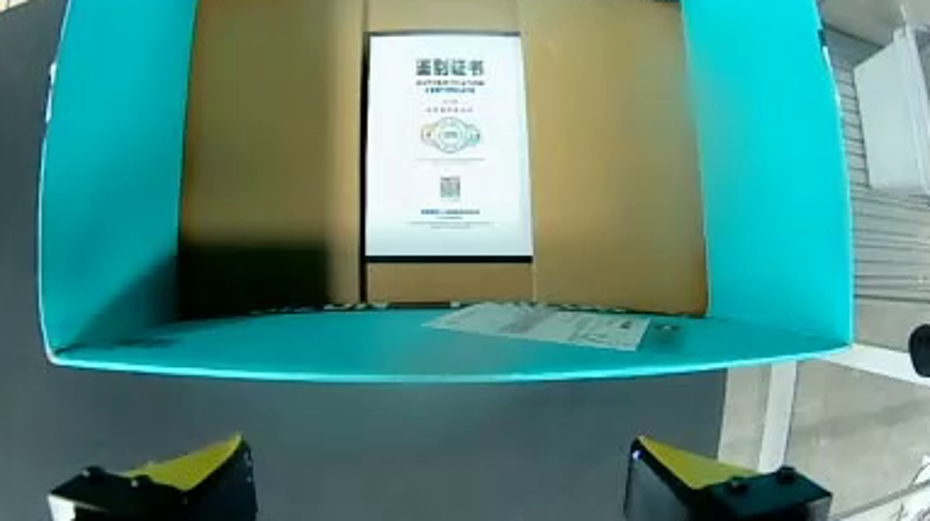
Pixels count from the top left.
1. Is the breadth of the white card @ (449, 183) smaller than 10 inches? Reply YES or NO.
YES
